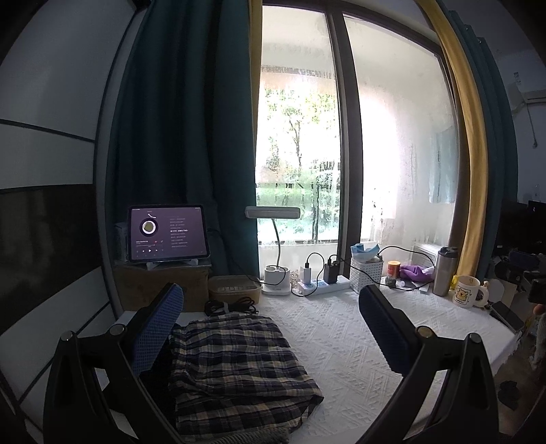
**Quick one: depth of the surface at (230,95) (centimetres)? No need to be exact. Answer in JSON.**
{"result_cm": 51}

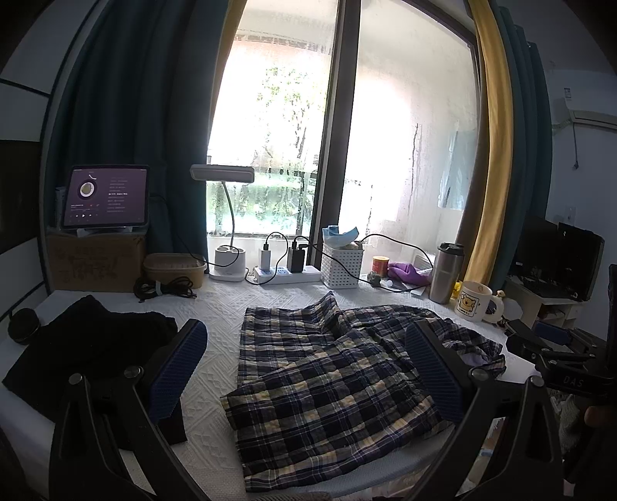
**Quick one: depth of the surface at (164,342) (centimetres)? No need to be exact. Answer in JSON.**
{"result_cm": 31}

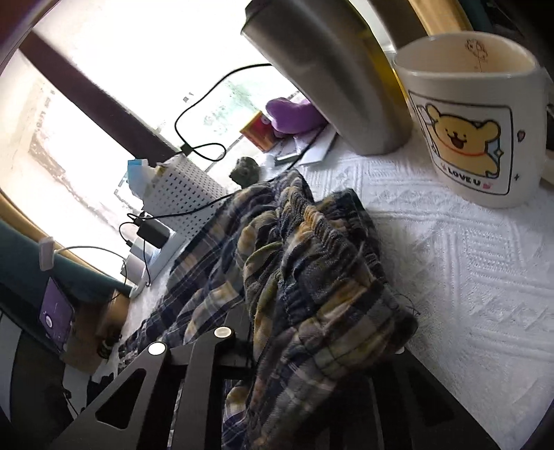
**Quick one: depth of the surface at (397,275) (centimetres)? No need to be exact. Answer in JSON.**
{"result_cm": 10}

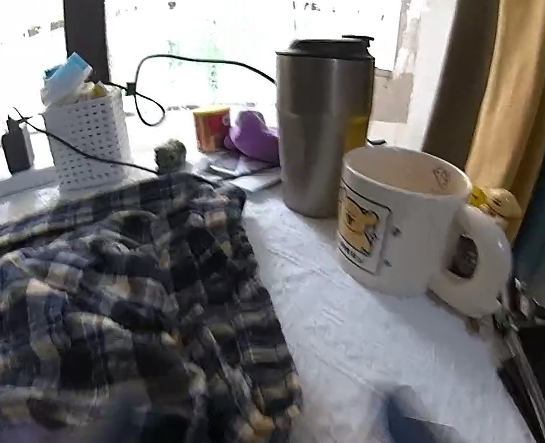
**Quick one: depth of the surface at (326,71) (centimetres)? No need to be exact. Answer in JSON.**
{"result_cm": 27}

